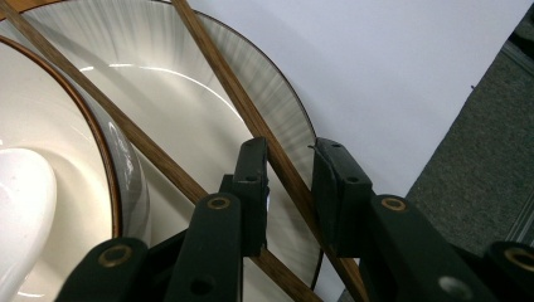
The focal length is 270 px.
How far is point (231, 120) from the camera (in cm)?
13.2
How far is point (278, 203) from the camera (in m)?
0.113
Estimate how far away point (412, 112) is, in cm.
15.4
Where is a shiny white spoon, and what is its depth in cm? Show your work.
Pixel: (27, 173)
Endpoints: (28, 150), (28, 272)
Apparent span = 272 − 150 = 122 px
Physical span ≈ 4.7 cm
Distance = focal length × physical span ÷ apparent span = 270 × 4.7 ÷ 122 = 10.4 cm
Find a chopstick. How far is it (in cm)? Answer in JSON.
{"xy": [231, 84], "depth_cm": 12.6}
